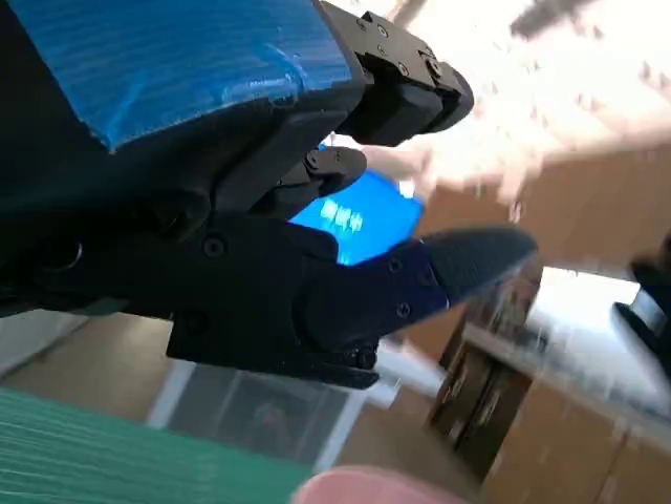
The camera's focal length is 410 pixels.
Looking through the camera, the surface at [233, 457] is about 406mm away.
Between the mat at [116, 453] and the surface at [233, 457], the distance is 115mm.
From the viewpoint of this photo, the surface at [163, 421] is 1103mm away.
